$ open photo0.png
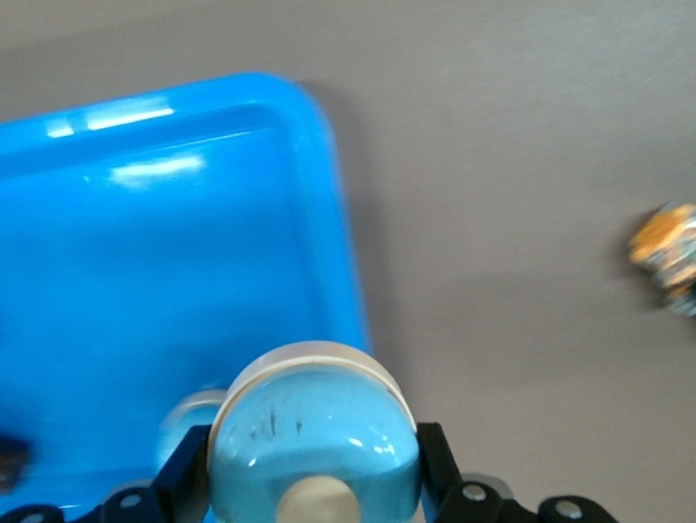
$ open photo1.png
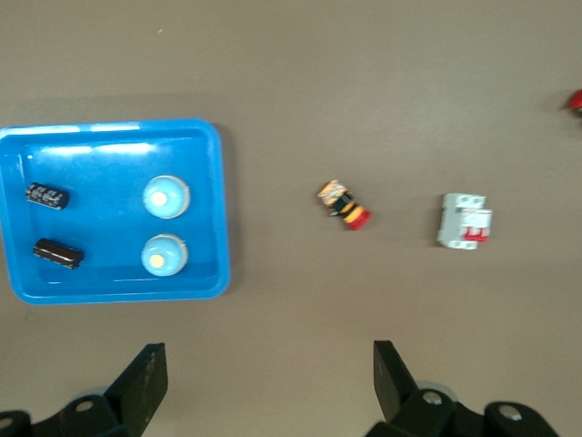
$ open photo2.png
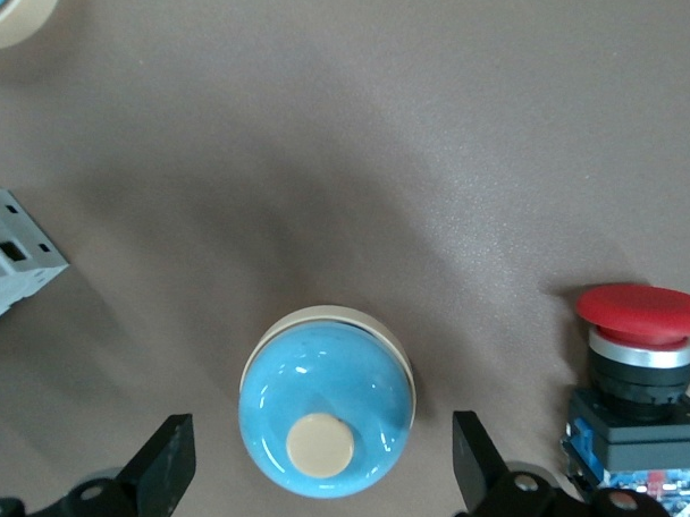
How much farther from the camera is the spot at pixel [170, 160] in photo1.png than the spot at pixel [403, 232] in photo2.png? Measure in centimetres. 36.6 cm
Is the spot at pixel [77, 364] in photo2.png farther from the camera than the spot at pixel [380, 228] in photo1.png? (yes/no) No
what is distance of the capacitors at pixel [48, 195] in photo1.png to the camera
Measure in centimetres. 51.3 cm
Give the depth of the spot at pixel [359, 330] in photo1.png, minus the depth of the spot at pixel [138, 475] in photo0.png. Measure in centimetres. 25.6 cm
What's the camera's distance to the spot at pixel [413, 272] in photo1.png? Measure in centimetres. 55.1 cm
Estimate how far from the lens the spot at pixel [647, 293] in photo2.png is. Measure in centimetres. 14.3 cm
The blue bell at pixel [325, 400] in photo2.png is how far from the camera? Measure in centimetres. 13.0 cm
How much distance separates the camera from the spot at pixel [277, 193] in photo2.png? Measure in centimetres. 15.8 cm
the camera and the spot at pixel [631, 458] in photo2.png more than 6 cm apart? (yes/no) Yes
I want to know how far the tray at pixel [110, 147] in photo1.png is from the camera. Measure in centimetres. 52.1 cm
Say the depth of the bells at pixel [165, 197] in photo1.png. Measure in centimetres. 49.0 cm
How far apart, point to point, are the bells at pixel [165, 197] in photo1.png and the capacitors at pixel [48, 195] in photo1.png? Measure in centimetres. 18.3 cm
